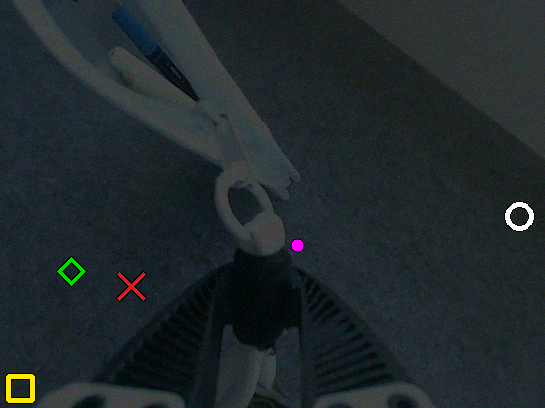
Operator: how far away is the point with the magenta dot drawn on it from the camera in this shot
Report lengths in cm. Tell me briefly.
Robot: Approximately 28.4 cm.
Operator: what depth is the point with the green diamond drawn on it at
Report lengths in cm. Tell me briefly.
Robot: Approximately 24.3 cm.
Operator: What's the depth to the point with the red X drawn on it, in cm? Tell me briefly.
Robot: Looks like 24.6 cm.
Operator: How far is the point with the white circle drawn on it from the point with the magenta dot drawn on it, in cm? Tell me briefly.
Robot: They're about 21.5 cm apart.
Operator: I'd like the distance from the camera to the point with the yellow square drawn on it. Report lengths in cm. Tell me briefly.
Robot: 20.5 cm or so.
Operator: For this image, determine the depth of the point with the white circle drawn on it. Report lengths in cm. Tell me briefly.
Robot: Roughly 34.9 cm.
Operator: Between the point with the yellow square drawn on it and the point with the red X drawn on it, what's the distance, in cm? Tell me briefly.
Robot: approx 7.6 cm
